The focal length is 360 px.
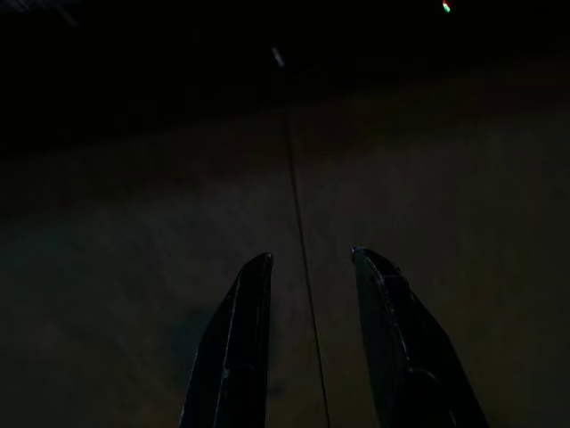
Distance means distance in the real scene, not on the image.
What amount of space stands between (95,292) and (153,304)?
0.043 meters

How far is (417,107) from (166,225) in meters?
0.187

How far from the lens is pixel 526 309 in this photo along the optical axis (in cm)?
35.7

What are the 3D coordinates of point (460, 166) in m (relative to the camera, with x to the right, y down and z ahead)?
(0.129, -0.030, 0.262)

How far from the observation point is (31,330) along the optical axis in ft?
0.914

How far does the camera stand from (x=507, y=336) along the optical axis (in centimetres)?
37.4

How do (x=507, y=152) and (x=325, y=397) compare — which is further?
(x=325, y=397)

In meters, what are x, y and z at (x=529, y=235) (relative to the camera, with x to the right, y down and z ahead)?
(0.212, 0.025, 0.309)

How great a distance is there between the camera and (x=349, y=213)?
268mm

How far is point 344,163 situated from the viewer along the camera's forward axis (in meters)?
0.247

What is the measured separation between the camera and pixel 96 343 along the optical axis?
0.967 feet

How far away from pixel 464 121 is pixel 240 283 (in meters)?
0.219

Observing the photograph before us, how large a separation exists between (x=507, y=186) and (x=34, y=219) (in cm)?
34.1

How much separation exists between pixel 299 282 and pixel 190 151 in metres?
0.138

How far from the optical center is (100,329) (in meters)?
0.288

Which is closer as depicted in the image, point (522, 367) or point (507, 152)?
point (507, 152)

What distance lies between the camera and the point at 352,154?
0.245 meters

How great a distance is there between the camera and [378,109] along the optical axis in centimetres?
23.1

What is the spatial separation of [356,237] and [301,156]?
0.083 metres

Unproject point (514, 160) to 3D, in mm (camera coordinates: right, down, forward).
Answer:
(172, -35, 268)

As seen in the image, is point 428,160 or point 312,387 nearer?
point 428,160
